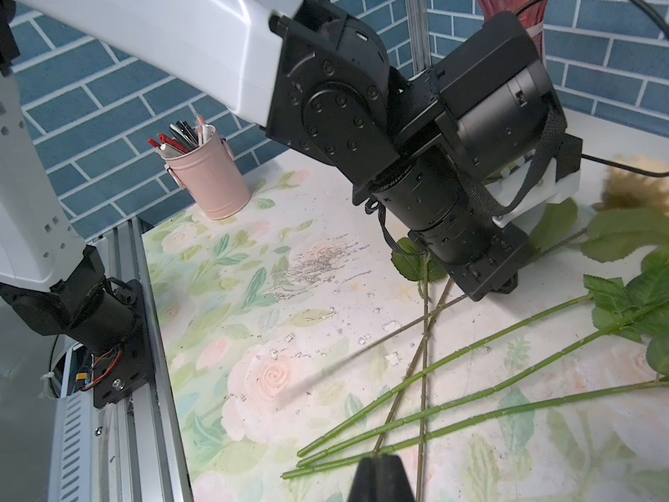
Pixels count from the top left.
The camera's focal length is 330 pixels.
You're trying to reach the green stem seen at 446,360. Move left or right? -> Right
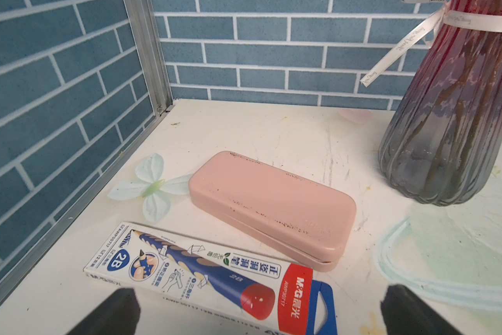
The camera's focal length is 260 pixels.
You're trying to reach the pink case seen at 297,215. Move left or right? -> Right
